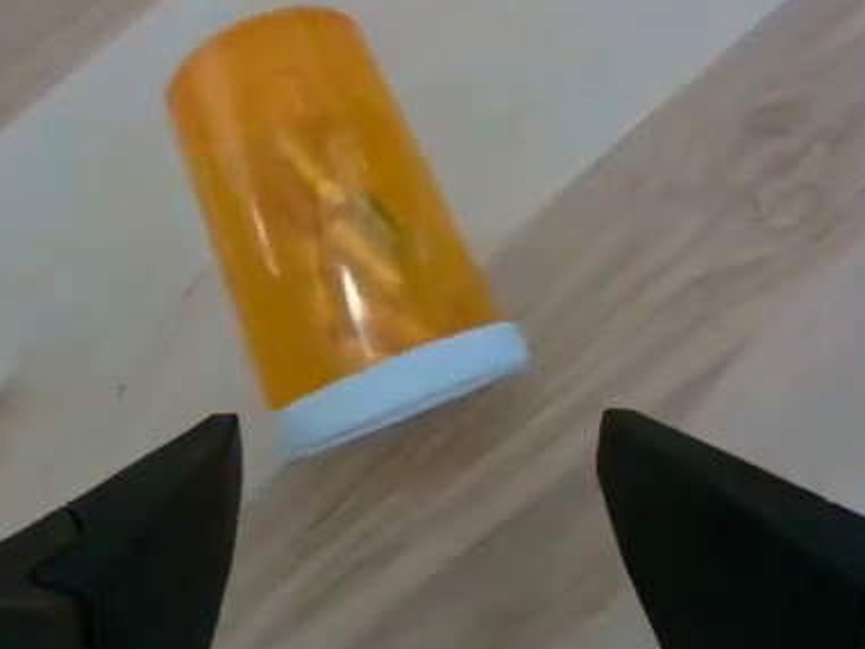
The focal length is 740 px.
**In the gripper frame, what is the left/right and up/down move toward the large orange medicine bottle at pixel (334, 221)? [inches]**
Left by 0.5 in, then up by 1.2 in

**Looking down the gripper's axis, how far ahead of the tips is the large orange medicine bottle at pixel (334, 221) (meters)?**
0.013 m

